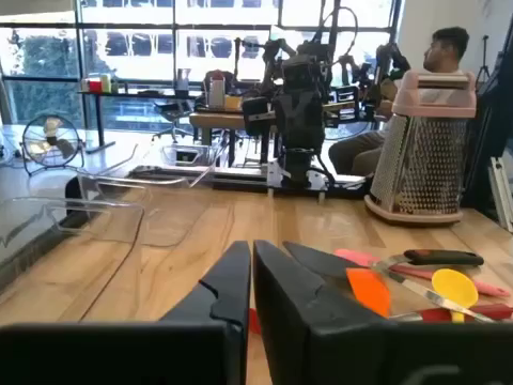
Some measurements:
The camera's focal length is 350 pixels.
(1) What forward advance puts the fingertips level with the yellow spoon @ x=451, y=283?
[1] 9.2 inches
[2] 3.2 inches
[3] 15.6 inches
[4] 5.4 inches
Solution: 1
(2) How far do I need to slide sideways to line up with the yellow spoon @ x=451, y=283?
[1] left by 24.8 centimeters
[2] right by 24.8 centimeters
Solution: 2
